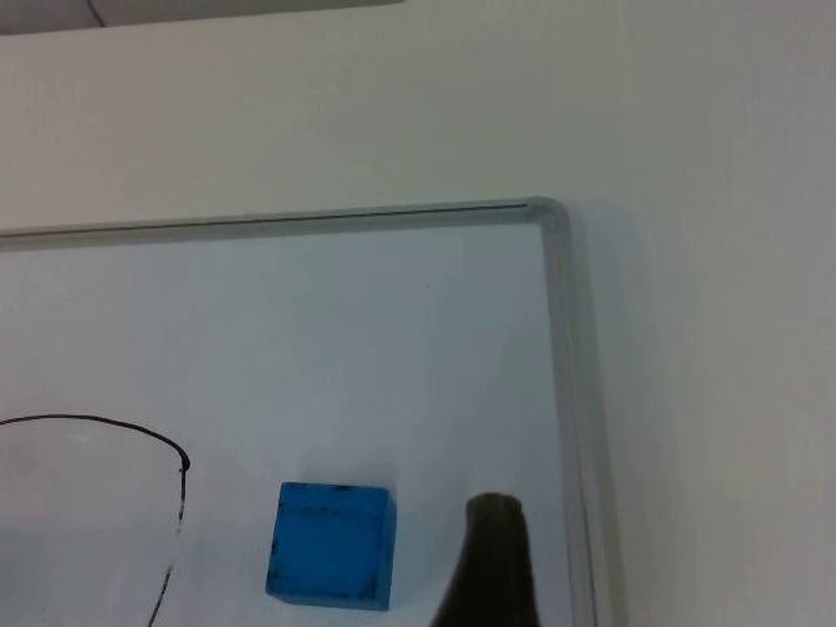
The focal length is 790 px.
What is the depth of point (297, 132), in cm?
53.6
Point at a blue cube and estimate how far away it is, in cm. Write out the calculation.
Location: (332, 551)
Endpoints: (274, 540), (392, 550)
Size in pixels = sqrt((392 - 274)^2 + (550 - 540)^2) = 118 px
Real size: about 5.5 cm
Distance from the camera = focal length * real size / size in pixels = 790 * 5.5 / 118 = 36.8 cm
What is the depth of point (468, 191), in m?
0.500
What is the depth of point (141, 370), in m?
0.463
